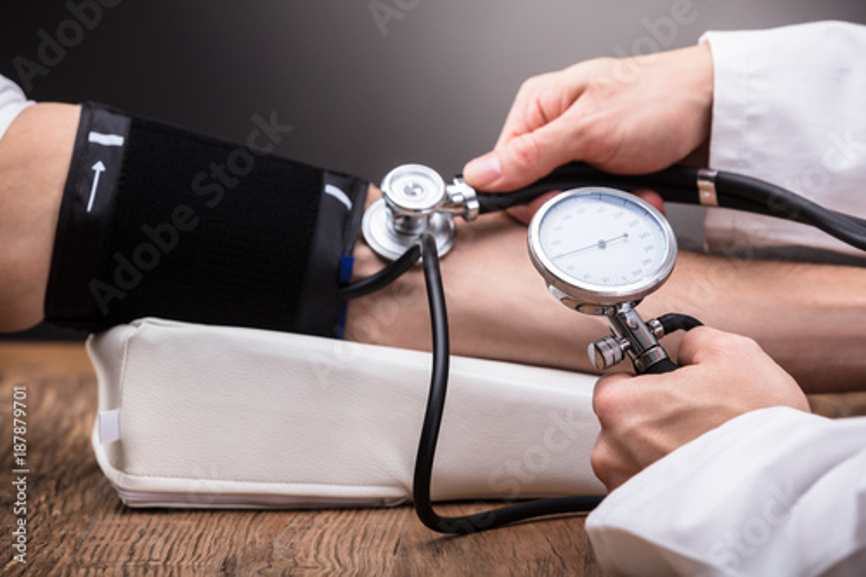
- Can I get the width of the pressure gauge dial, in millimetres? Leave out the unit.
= 61
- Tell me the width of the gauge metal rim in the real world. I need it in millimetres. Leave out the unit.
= 59
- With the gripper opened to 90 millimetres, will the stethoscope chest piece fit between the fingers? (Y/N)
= Y
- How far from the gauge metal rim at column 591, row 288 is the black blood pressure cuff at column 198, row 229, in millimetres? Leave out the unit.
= 198
